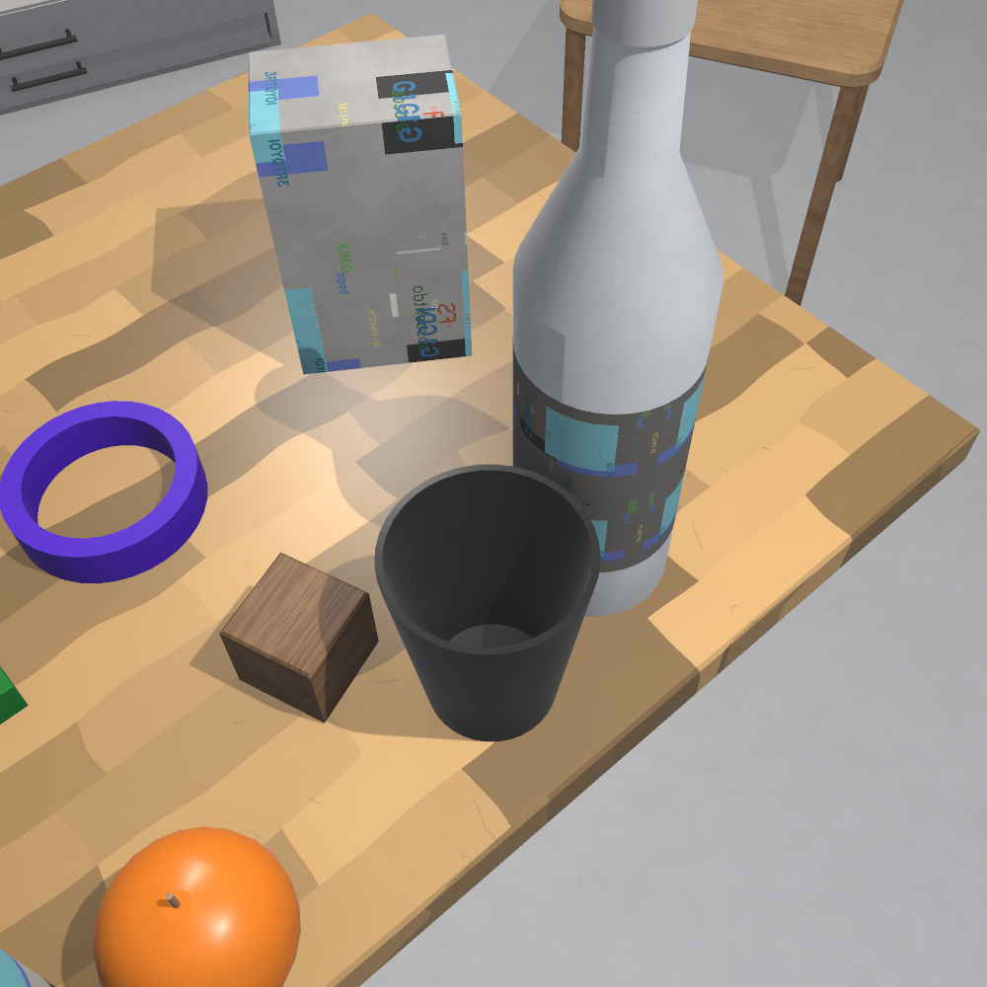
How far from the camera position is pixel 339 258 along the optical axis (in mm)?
561

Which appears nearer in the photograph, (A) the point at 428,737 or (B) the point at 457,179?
(A) the point at 428,737

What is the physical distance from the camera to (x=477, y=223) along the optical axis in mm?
699

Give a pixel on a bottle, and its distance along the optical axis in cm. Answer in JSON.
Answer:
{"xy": [619, 303], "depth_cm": 37.4}

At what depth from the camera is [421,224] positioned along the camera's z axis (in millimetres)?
551

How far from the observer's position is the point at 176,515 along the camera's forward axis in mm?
543

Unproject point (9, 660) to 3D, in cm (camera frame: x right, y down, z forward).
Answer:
(-22.7, 7.9, 52.3)

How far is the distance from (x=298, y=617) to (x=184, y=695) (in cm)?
7.6

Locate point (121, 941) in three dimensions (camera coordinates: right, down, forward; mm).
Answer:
(-129, 155, 387)

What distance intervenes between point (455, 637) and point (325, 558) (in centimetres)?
8.1

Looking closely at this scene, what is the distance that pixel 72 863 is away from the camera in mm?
467

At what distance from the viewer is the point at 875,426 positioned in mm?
598

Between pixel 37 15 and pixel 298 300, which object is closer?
pixel 298 300

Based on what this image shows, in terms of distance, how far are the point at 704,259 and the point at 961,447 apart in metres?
0.28

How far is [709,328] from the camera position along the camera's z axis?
0.40 m

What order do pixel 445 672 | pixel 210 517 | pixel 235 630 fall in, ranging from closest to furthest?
pixel 445 672 → pixel 235 630 → pixel 210 517

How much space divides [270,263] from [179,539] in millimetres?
207

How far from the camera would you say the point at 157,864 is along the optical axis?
0.40 m
